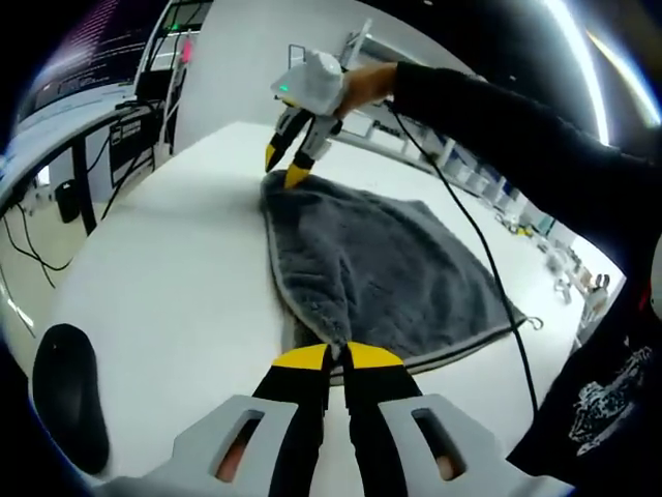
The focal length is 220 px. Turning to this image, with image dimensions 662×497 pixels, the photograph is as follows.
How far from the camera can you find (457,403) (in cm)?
12.5

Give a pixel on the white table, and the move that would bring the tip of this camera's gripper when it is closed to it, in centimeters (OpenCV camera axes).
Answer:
(176, 269), offset (-12.9, -3.3, 2.3)

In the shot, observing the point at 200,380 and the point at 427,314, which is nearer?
the point at 200,380

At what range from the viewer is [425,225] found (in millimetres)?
360

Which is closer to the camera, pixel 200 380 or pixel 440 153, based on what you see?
pixel 200 380

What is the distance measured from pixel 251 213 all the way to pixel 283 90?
0.151 m

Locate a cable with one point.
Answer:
[490, 259]

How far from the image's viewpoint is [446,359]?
0.157 metres

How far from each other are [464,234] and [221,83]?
2685 mm

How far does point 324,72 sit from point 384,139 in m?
2.489

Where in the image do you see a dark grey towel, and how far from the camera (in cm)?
(383, 271), 21.8 cm

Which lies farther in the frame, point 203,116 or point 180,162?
point 203,116

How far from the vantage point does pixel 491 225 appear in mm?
805

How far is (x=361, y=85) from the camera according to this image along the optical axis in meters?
0.220

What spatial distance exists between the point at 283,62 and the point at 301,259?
268.7cm

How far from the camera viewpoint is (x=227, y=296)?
5.89 inches

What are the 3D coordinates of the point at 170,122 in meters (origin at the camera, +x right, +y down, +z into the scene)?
(-1.831, -1.391, 1.614)

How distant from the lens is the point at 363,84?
0.722 ft

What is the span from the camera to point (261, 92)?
193.6 centimetres

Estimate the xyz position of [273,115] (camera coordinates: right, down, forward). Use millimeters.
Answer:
(-721, -1551, 2164)
